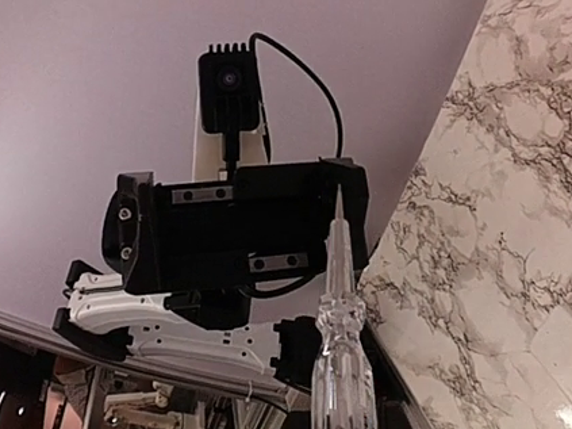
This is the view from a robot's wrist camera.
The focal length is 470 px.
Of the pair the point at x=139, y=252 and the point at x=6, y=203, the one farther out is the point at x=6, y=203.
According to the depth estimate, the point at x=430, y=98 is 73.2cm from the camera.
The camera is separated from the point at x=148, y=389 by 127.0cm.
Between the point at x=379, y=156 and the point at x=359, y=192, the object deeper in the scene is the point at x=379, y=156.
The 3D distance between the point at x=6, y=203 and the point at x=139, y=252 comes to 61.5cm.
